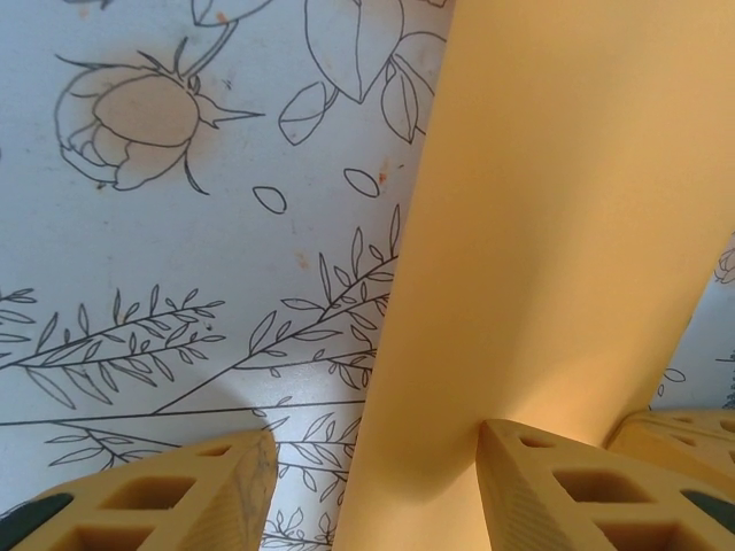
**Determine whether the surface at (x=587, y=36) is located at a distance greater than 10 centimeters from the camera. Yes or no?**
No.

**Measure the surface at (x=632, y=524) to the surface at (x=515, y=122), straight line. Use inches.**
About 2.5 inches.

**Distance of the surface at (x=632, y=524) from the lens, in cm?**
About 5.8 centimeters.

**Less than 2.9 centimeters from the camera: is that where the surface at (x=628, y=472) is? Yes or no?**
No.

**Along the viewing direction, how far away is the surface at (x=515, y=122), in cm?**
About 7.8 centimeters.

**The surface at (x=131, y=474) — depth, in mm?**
About 70 millimeters.

